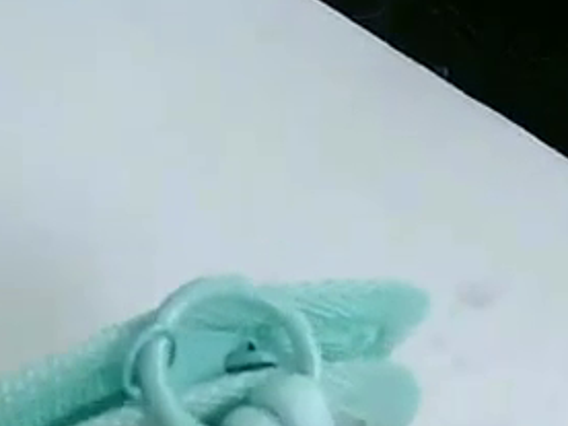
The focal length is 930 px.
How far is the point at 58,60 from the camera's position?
1.484 feet

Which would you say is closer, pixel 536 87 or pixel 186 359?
pixel 186 359

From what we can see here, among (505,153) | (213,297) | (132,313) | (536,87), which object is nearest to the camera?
(213,297)

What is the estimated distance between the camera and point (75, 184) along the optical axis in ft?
1.34

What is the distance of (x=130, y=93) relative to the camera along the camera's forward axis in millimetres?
451

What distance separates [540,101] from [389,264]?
339 mm

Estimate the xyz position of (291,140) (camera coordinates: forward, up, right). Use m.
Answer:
(0.455, 0.034, 0.003)

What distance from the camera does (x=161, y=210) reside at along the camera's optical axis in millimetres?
412

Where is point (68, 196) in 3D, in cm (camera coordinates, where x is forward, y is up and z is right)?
(40.5, 0.7, -9.4)

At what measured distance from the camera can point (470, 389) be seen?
0.39m

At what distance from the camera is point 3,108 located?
426 mm

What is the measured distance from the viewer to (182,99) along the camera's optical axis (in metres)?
0.46

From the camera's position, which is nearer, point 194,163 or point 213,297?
point 213,297

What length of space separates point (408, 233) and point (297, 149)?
0.07m

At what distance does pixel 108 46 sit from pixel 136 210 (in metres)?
0.10

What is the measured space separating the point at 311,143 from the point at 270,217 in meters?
0.05

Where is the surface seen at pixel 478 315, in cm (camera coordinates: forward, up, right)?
(41.5, -4.6, 8.7)

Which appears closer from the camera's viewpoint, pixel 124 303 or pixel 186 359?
pixel 186 359

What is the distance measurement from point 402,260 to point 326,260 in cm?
3.6

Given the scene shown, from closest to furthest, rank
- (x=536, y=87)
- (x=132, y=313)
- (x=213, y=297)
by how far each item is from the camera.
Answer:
(x=213, y=297) < (x=132, y=313) < (x=536, y=87)

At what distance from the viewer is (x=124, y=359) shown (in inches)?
5.44

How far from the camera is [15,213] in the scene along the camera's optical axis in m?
0.39

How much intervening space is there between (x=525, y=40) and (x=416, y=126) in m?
0.26
